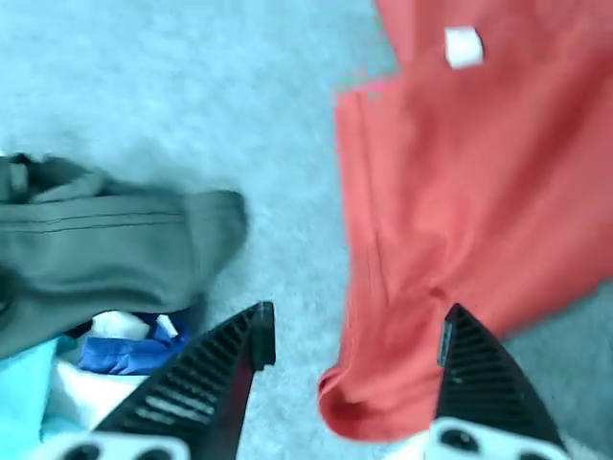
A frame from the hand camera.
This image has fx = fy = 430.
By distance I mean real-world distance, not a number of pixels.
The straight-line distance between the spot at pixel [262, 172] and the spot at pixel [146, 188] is 8.9 cm.
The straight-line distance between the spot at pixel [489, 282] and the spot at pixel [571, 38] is 12.8 cm.
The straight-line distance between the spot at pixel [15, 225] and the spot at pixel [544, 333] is 30.6 cm.
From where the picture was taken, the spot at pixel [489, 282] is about 21.7 cm away.
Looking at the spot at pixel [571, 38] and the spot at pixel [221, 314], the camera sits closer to the spot at pixel [571, 38].
